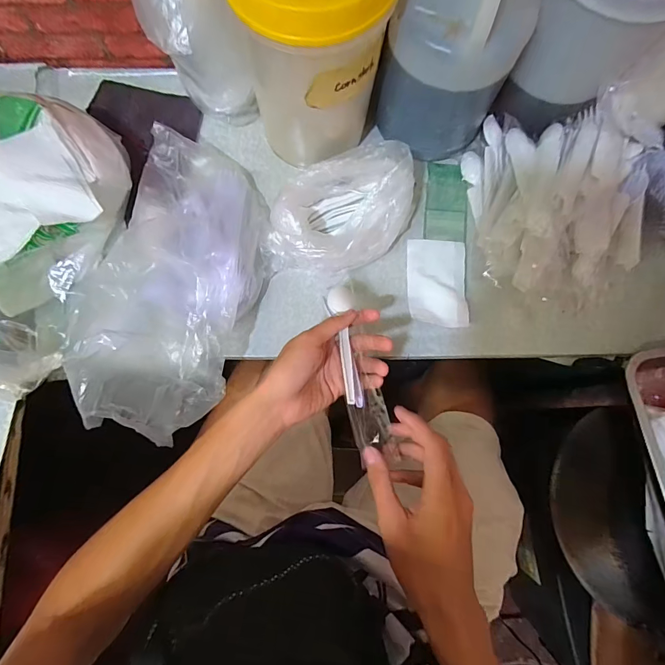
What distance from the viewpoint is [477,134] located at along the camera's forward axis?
534 millimetres

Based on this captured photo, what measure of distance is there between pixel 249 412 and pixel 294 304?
18.8 centimetres

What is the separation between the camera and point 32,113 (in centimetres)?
43.7

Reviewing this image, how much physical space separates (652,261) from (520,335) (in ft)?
0.726

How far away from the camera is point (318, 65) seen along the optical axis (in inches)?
14.86

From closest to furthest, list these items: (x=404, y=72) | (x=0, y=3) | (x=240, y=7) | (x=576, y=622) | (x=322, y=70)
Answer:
(x=240, y=7), (x=322, y=70), (x=404, y=72), (x=0, y=3), (x=576, y=622)

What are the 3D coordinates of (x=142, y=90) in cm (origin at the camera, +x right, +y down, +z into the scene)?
(-27.1, -34.3, 54.2)

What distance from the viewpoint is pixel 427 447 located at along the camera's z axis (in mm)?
323

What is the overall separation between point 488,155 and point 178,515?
22.30 inches

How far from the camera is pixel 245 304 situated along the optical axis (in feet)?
1.547

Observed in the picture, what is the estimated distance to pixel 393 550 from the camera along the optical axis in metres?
0.309

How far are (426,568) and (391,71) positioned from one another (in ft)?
1.676

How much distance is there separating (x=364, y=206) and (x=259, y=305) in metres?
0.184

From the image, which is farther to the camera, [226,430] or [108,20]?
[108,20]

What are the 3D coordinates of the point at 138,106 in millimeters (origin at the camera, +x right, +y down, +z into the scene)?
(-274, -319, 538)

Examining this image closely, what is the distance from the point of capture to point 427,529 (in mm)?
297

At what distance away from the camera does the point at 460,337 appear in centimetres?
51.1

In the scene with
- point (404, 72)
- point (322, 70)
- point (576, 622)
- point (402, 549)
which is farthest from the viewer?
point (576, 622)

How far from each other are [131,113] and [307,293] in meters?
0.358

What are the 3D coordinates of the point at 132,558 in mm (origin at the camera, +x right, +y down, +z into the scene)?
(-167, 189, 311)

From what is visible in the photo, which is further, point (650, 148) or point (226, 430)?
point (650, 148)

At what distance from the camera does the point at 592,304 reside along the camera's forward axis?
1.647 feet

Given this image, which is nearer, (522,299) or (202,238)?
(202,238)
